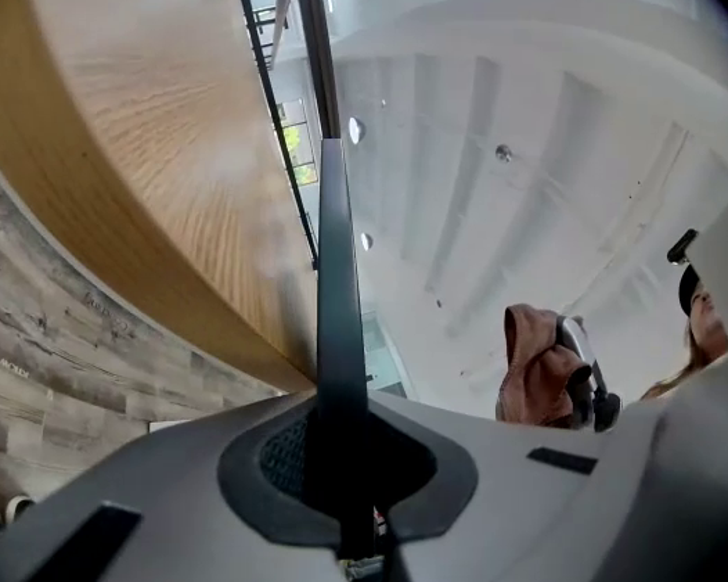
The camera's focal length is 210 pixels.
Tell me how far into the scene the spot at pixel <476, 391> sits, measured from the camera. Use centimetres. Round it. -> ~488 centimetres.
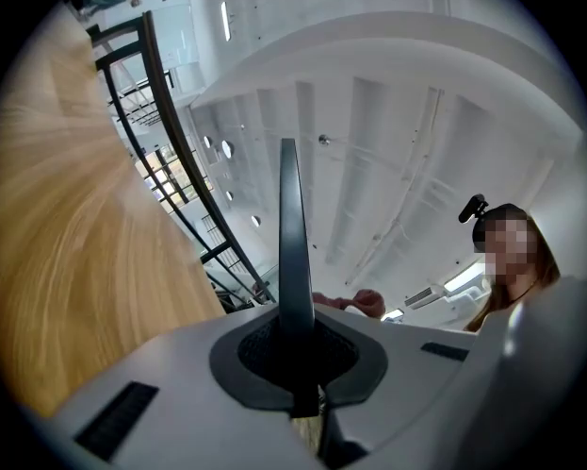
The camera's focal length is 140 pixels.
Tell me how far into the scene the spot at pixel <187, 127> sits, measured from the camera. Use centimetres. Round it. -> ~467 centimetres.
